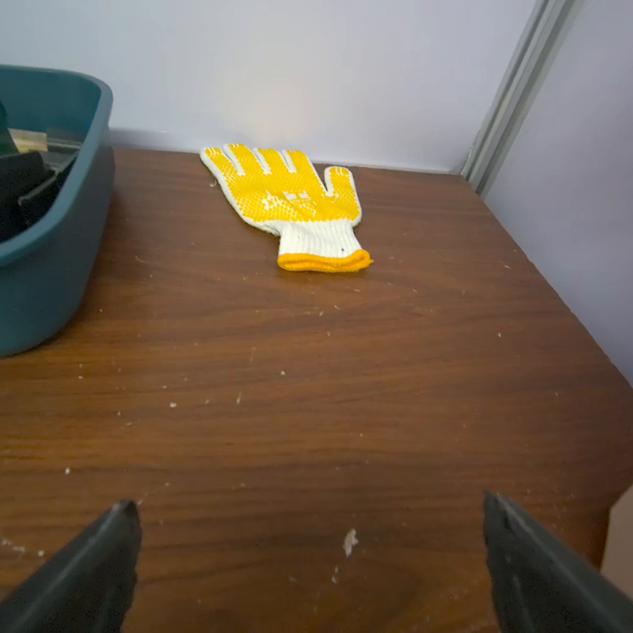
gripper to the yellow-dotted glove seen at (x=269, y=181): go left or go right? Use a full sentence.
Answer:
For alignment with the yellow-dotted glove seen at (x=269, y=181), the direction of travel is left.
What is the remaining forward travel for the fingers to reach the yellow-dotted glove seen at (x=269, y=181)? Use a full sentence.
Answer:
The fingertips would draw level with the yellow-dotted glove seen at (x=269, y=181) after a forward move of 12.4 inches.
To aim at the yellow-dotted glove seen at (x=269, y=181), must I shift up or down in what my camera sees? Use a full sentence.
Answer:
For the fingers to point right at the yellow-dotted glove seen at (x=269, y=181), the wrist-cam view says move up.
